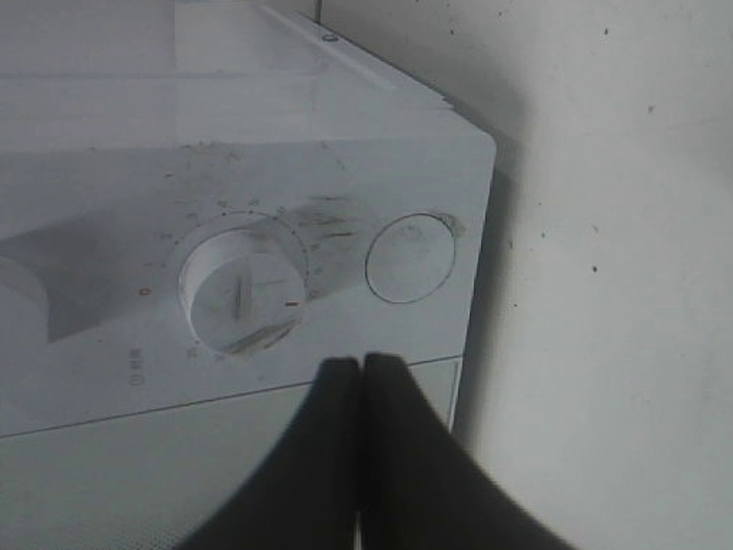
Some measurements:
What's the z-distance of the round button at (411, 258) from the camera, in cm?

25 centimeters

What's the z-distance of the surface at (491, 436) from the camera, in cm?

30 centimeters

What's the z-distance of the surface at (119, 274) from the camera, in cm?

21 centimeters

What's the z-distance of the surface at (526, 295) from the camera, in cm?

27 centimeters

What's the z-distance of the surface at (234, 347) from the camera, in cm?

22 centimeters

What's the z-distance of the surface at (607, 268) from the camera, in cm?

23 centimeters

